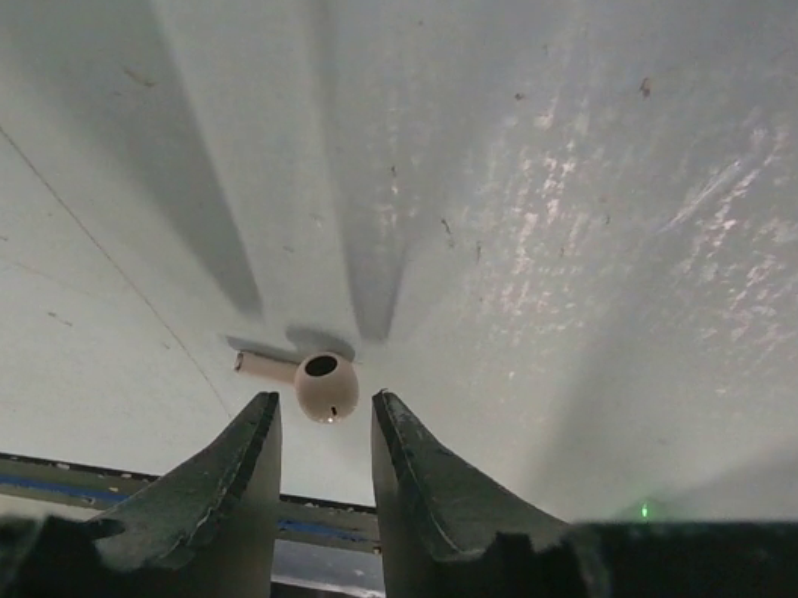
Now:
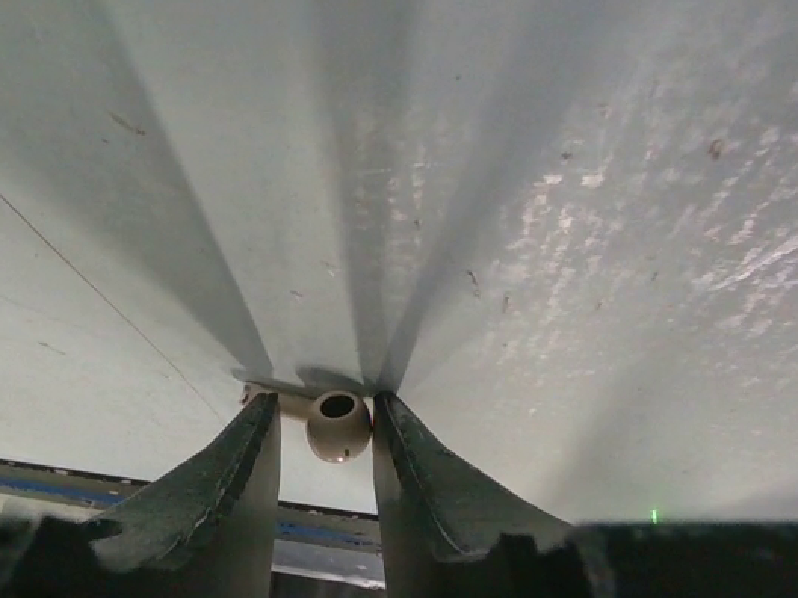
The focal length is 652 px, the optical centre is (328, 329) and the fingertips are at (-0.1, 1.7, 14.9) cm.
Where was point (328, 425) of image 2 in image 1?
[313, 382]
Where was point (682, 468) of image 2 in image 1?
[658, 437]
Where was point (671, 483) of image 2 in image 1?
[650, 455]
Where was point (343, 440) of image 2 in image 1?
[330, 398]
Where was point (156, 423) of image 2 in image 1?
[156, 402]
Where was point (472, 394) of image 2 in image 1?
[454, 357]
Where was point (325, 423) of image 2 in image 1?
[310, 381]
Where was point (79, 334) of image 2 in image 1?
[86, 302]
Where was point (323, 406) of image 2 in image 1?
[307, 366]
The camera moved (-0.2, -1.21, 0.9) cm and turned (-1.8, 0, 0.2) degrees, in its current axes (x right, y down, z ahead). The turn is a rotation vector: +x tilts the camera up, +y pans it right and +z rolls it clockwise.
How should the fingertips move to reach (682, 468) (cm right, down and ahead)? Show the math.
In image 1: (658, 437)
Lens distortion: small
Corrected for the turn = (658, 437) rotated by (1.8, 0, -0.2) degrees = (657, 415)
Parallax in y = 415 - 468 = -53 px
Pixels from centre = 415 - 329 = 86 px
Depth = (focal length × move down - pixels from centre × move ahead) / parallax = (652 × (-1.21) - 86 × 0.9) / (-53) = (-788.92 - 77.4) / (-53) = -866.32 / (-53) = 16.3 cm
Right of the camera = (x - centre x) × depth / focal length = (682 - 328) × 16.3 / 652 = 8.8 cm
Down from the camera = (y - centre y) × depth / focal length = (468 - 329) × 16.3 / 652 = 3.5 cm
From the fingertips = (right, down, depth) - fingertips = (8.8, 3.5, 16.3) - (-0.1, 1.7, 14.9) = (8.9, 1.8, 1.4) cm
Would closing now pinch that exact spot? no
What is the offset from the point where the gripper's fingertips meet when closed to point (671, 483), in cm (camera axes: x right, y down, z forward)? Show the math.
In image 1: (650, 455)
Lens distortion: small
Corrected for the turn = (650, 455) rotated by (1.8, 0, -0.2) degrees = (649, 433)
Parallax in y = 433 - 483 = -50 px
Pixels from centre = 433 - 329 = 104 px
Depth = (focal length × move down - pixels from centre × move ahead) / parallax = (652 × (-1.21) - 104 × 0.9) / (-50) = (-788.92 - 93.6) / (-50) = -882.52 / (-50) = 17.7 cm
Right of the camera = (x - centre x) × depth / focal length = (671 - 328) × 17.7 / 652 = 9.3 cm
Down from the camera = (y - centre y) × depth / focal length = (483 - 329) × 17.7 / 652 = 4.2 cm
From the fingertips = (right, down, depth) - fingertips = (9.3, 4.2, 17.7) - (-0.1, 1.7, 14.9) = (9.4, 2.5, 2.8) cm
Would closing now pinch that exact spot? no
